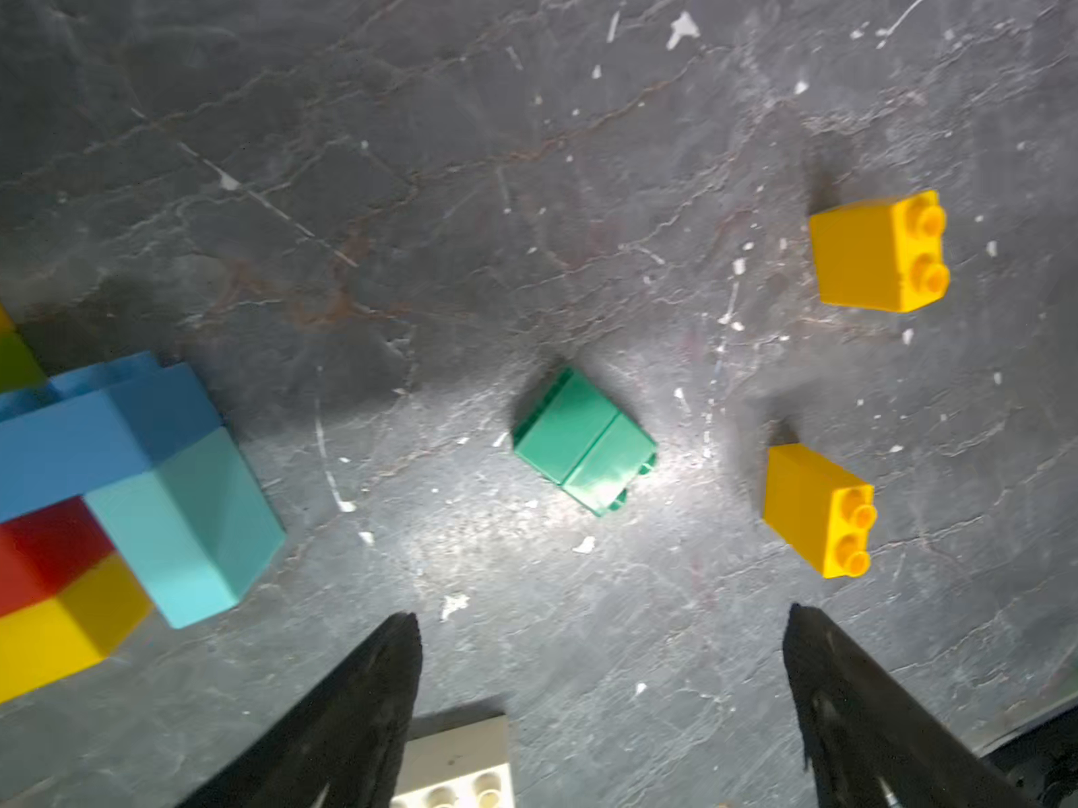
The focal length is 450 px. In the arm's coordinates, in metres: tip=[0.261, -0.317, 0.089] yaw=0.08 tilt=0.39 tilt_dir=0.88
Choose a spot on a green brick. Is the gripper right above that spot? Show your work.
Green brick: at (585, 441)
Spot straight below the gripper: (550, 494)
Gap right in the picture ≈ 0.010 m
Gap up in the picture ≈ 0.023 m
Picture right, in the arm's axes = (cos(yaw), sin(yaw)) = (cos(0.08), sin(0.08)) = (0.997, 0.080)
Picture up, in the arm's axes = (-sin(yaw), cos(yaw)) = (-0.080, 0.997)
Move = gap right × picture right + gap up × picture up = 0.010 × (0.997, 0.080) + 0.023 × (-0.080, 0.997) = (0.008, 0.024) m
Target = tip + move = (0.261, -0.317) + (0.008, 0.024) = (0.269, -0.293) m
Length of the move = √(0.008² + 0.024²) = 0.025 m
Lined up (within 0.02 m)? 0.025 ≥ 0.02, so no
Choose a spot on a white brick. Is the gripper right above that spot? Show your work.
White brick: at (461, 766)
Spot straight below the gripper: (550, 494)
Gap right in the picture ≈ -0.036 m
Gap up in the picture ≈ -0.089 m
Picture right, in the arm's axes = (cos(yaw), sin(yaw)) = (cos(0.08), sin(0.08)) = (0.997, 0.080)
Picture up, in the arm's axes = (-sin(yaw), cos(yaw)) = (-0.080, 0.997)
Move = gap right × picture right + gap up × picture up = -0.036 × (0.997, 0.080) + (-0.089) × (-0.080, 0.997) = (-0.029, -0.092) m
Target = tip + move = (0.261, -0.317) + (-0.029, -0.092) = (0.232, -0.409) m
Length of the move = √((-0.029)² + (-0.092)²) = 0.096 m
Lined up (within 0.02 m)? 0.096 ≥ 0.02, so no
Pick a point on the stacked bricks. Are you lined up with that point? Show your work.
Stacked bricks: at (100, 448)
Spot straight below the gripper: (550, 494)
Gap right in the picture ≈ -0.105 m
Gap up in the picture ≈ 0.036 m
Picture right, in the arm's axes = (cos(yaw), sin(yaw)) = (cos(0.08), sin(0.08)) = (0.997, 0.080)
Picture up, in the arm's axes = (-sin(yaw), cos(yaw)) = (-0.080, 0.997)
Move = gap right × picture right + gap up × picture up = -0.105 × (0.997, 0.080) + 0.036 × (-0.080, 0.997) = (-0.108, 0.027) m
Target = tip + move = (0.261, -0.317) + (-0.108, 0.027) = (0.153, -0.290) m
Length of the move = √((-0.108)² + 0.027²) = 0.111 m
Lined up (within 0.02 m)? 0.111 ≥ 0.02, so no
